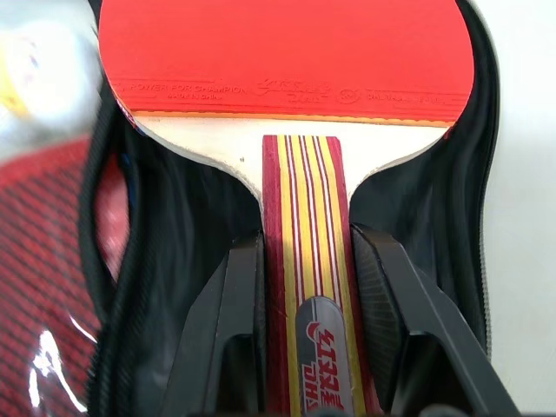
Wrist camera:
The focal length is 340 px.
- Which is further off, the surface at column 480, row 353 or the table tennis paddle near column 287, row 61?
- the table tennis paddle near column 287, row 61
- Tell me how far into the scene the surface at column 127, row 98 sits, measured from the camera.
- about 11.0 centimetres
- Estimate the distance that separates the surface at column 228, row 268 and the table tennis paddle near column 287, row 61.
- about 8.2 centimetres
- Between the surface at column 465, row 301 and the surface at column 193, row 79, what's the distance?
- about 12.9 centimetres
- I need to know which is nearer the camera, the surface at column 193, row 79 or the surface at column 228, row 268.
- the surface at column 228, row 268
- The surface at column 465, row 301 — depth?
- about 13.1 centimetres
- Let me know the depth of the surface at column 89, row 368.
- about 12.0 centimetres
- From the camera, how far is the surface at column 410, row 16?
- about 13.1 centimetres
